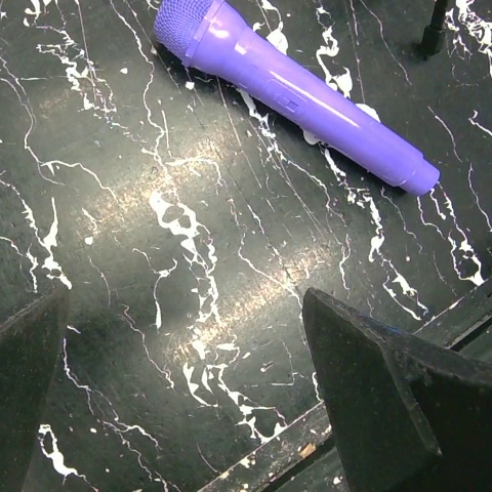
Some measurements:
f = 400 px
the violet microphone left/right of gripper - Right.
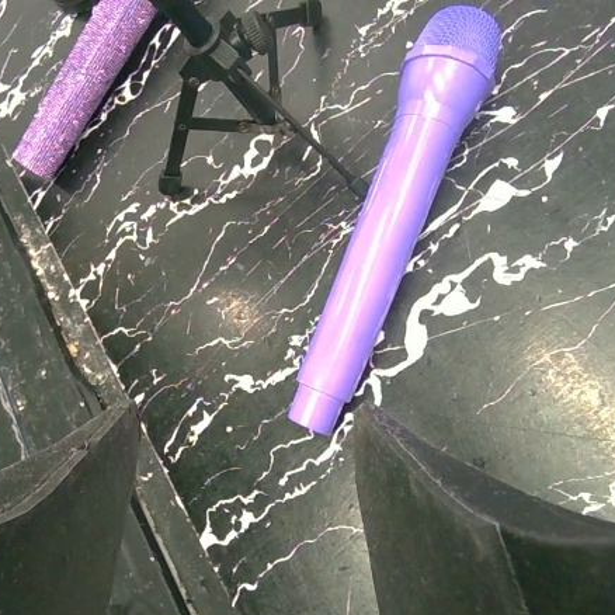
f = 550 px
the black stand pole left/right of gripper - Left.
